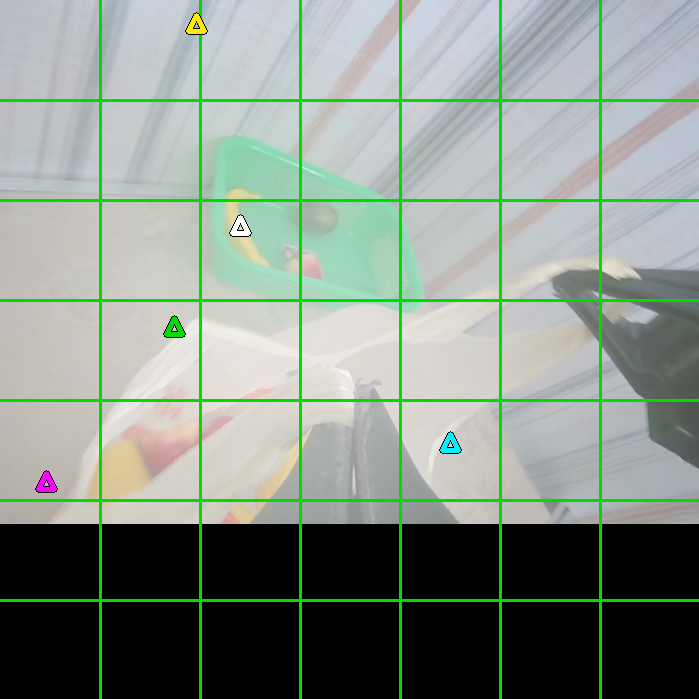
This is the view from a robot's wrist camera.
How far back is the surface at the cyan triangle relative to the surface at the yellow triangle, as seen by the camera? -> 21.5 centimetres
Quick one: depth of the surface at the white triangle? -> 65.9 centimetres
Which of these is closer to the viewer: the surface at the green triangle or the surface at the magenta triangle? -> The surface at the magenta triangle
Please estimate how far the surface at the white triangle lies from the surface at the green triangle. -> 19.2 centimetres
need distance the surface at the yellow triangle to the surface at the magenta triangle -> 50.0 centimetres
